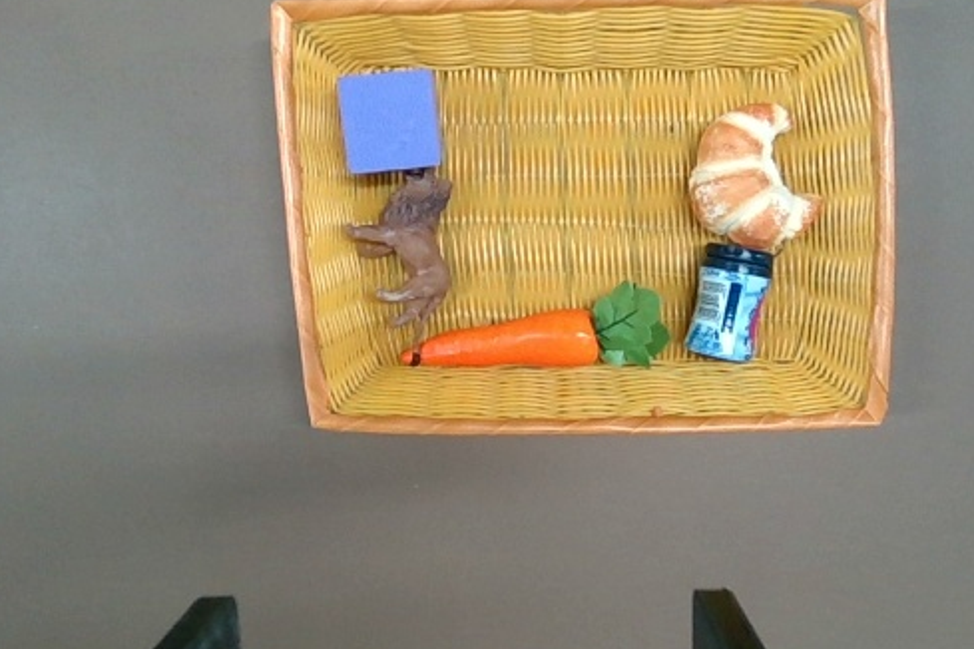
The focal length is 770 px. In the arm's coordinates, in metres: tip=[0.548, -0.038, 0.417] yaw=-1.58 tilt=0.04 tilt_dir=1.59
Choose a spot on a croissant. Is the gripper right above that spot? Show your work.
Croissant: pixel (739, 196)
Where the gripper would land: (523, 344)
Error right in the picture ≈ 0.145 m
Error up in the picture ≈ 0.100 m
Picture right, in the arm's axes = (cos(yaw), sin(yaw)) = (cos(-1.58), sin(-1.58)) = (-0.009, -1.000)
Picture up, in the arm's axes = (-sin(yaw), cos(yaw)) = (1.000, -0.009)
Move = error right × picture right + error up × picture up = 0.145 × (-0.009, -1.000) + 0.100 × (1.000, -0.009) = (0.099, -0.146) m
New position = tip + move = (0.548, -0.038) + (0.099, -0.146) = (0.647, -0.184) m
Length of the move = √(0.099² + (-0.146)²) = 0.176 m
Lined up (within 0.02 m)? 0.176 ≥ 0.02, so no
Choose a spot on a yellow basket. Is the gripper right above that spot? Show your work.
Yellow basket: pixel (580, 96)
Where the gripper would land: (523, 344)
Error right in the picture ≈ 0.041 m
Error up in the picture ≈ 0.173 m
Picture right, in the arm's axes = (cos(yaw), sin(yaw)) = (cos(-1.58), sin(-1.58)) = (-0.009, -1.000)
Picture up, in the arm's axes = (-sin(yaw), cos(yaw)) = (1.000, -0.009)
Move = error right × picture right + error up × picture up = 0.041 × (-0.009, -1.000) + 0.173 × (1.000, -0.009) = (0.173, -0.043) m
New position = tip + move = (0.548, -0.038) + (0.173, -0.043) = (0.721, -0.081) m
Length of the move = √(0.173² + (-0.043)²) = 0.178 m
Lined up (within 0.02 m)? 0.178 ≥ 0.02, so no
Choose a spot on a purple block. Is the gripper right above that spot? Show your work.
Purple block: pixel (389, 106)
Where the gripper would land: (523, 344)
Error right in the picture ≈ -0.082 m
Error up in the picture ≈ 0.158 m
Picture right, in the arm's axes = (cos(yaw), sin(yaw)) = (cos(-1.58), sin(-1.58)) = (-0.009, -1.000)
Picture up, in the arm's axes = (-sin(yaw), cos(yaw)) = (1.000, -0.009)
Move = error right × picture right + error up × picture up = -0.082 × (-0.009, -1.000) + 0.158 × (1.000, -0.009) = (0.159, 0.081) m
New position = tip + move = (0.548, -0.038) + (0.159, 0.081) = (0.707, 0.043) m
Length of the move = √(0.159² + 0.081²) = 0.178 m
Lined up (within 0.02 m)? 0.178 ≥ 0.02, so no
